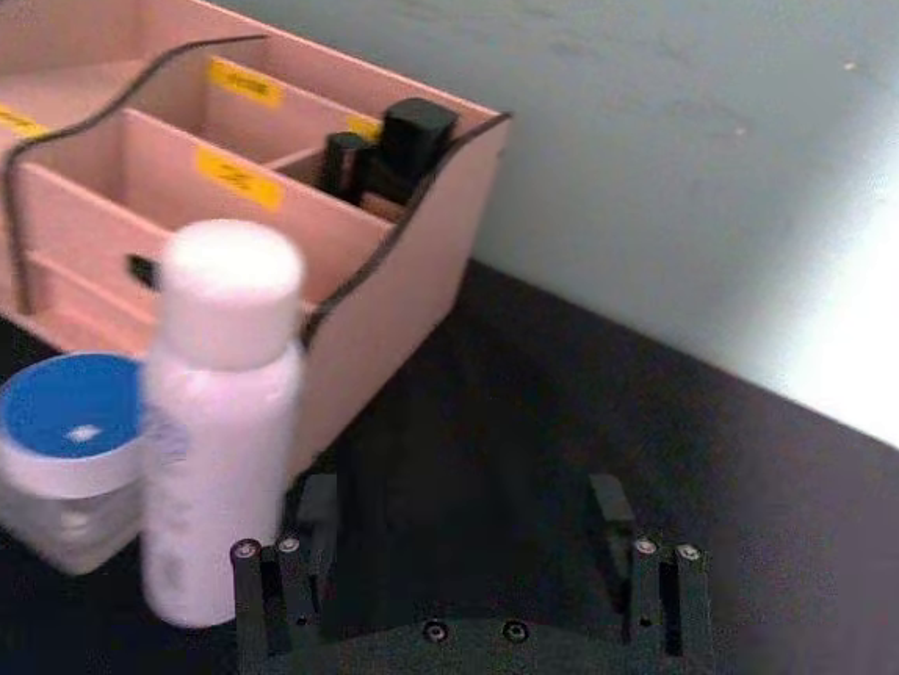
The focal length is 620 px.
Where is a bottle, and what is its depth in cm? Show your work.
Location: (223, 362)
Edges: (144, 423), (295, 425)
Span in the image = sqrt((295 - 144)^2 + (425 - 423)^2) = 151 px
Physical span ≈ 4.1 cm
Depth = focal length * physical span / span in the image = 620 * 4.1 / 151 = 16.8 cm
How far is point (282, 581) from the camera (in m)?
0.130
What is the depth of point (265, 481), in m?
0.185
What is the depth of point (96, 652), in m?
0.204
